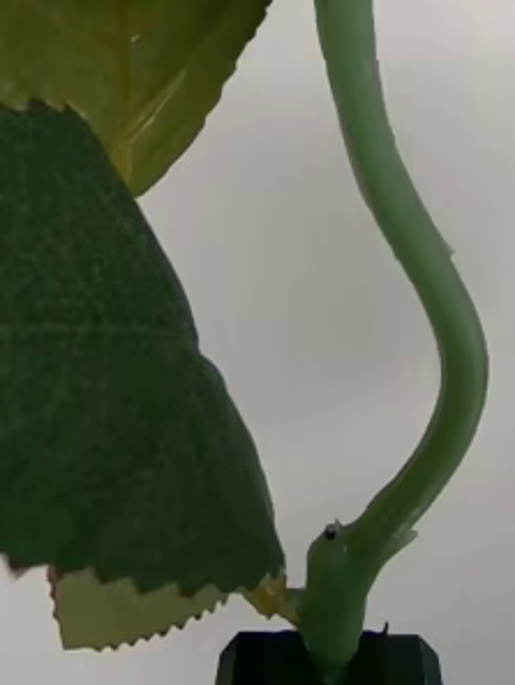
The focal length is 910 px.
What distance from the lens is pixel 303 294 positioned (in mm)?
274

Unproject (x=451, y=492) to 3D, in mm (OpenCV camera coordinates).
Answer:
(61, 46, 288)

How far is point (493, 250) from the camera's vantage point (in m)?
0.293

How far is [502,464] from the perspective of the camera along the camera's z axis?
0.294 m

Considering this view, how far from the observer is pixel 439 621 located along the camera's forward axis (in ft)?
0.943

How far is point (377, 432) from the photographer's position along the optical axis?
28.1 cm

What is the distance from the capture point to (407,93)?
0.933 ft

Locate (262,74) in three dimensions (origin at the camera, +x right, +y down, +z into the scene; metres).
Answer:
(0.001, -0.082, 0.270)

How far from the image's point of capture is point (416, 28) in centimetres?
28.5

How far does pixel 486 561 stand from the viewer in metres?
0.292

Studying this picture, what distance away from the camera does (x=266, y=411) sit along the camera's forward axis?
271mm

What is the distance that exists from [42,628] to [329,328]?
11.2 cm

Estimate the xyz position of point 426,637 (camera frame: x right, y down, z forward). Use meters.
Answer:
(0.052, 0.089, 0.286)

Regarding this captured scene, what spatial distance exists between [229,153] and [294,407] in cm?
7.8
